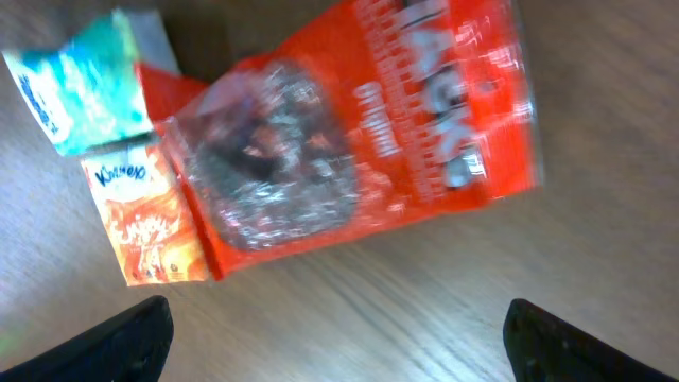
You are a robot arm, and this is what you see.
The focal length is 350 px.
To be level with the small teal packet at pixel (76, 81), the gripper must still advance 9 cm.
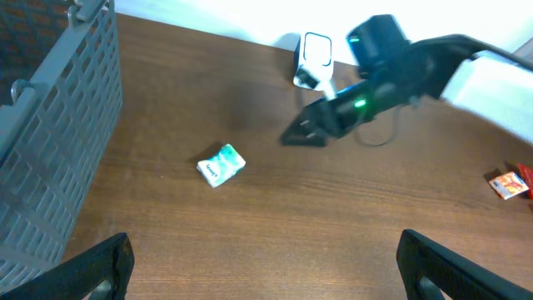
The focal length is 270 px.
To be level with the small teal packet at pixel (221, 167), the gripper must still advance 35 cm.
